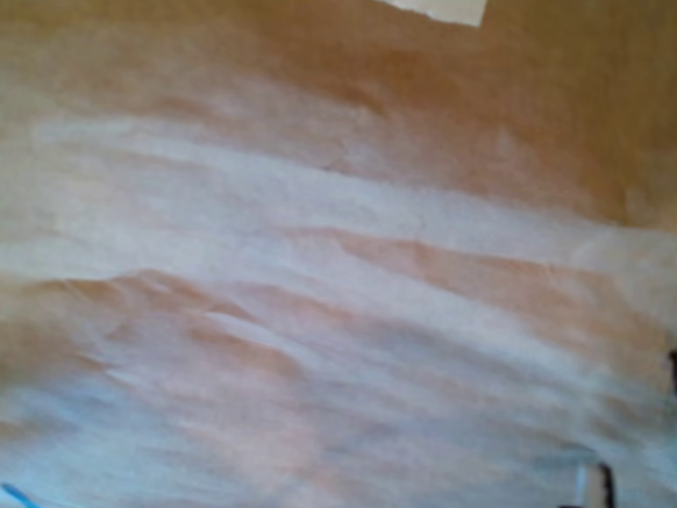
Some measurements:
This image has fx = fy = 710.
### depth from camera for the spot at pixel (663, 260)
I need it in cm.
16

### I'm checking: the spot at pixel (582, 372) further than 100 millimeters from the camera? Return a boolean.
true

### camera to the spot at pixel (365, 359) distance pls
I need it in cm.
21

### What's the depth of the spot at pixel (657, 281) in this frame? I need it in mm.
165

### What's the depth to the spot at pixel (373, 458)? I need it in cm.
24

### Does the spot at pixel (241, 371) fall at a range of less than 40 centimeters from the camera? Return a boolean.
true

